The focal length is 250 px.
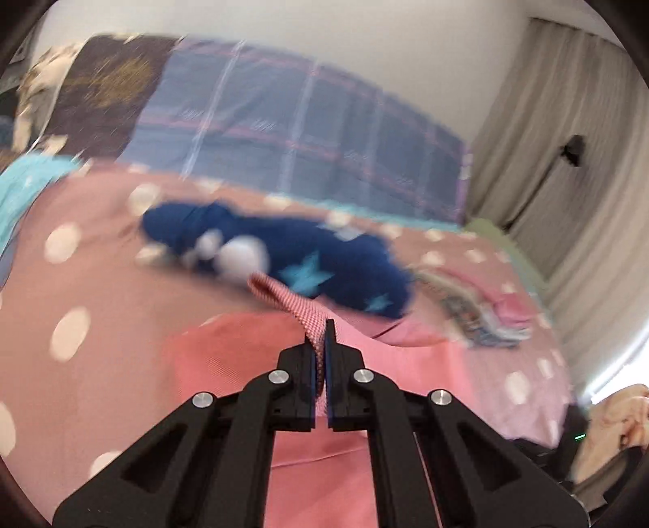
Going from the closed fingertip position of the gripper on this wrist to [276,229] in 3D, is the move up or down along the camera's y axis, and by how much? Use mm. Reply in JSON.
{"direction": "up", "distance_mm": 76}

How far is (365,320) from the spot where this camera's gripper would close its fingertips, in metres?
0.182

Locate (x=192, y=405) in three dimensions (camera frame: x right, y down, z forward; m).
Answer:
(-0.040, 0.043, 0.060)

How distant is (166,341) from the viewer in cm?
21.0

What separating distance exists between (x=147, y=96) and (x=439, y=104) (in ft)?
4.415

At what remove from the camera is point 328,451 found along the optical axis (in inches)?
7.30

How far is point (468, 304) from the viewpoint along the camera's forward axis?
403 millimetres

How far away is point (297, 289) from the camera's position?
0.287m

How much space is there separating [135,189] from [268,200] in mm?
375

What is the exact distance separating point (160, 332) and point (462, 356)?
0.437 metres

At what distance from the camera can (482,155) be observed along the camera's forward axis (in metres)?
1.253

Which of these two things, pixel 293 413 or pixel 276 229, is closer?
pixel 293 413

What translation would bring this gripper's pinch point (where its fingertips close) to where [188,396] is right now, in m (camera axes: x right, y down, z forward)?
(-0.117, 0.081, 0.042)

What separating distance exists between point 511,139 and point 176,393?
5.795 ft

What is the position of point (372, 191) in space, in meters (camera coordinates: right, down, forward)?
(0.190, -0.275, 0.901)

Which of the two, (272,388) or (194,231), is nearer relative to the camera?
(272,388)

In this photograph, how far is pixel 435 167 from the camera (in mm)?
1034

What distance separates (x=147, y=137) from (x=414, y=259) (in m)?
0.901

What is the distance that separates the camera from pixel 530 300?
688 millimetres

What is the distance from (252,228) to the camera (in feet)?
0.939

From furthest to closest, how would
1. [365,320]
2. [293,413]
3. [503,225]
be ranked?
1. [503,225]
2. [365,320]
3. [293,413]

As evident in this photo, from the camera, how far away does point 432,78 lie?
92.1 cm

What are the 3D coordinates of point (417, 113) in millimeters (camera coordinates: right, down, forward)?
(446, -702, 942)

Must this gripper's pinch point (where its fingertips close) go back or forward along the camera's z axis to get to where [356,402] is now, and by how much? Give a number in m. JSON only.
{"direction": "back", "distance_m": 0.059}

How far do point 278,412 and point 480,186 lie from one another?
167.6 cm

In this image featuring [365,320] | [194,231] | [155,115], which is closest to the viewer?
[194,231]
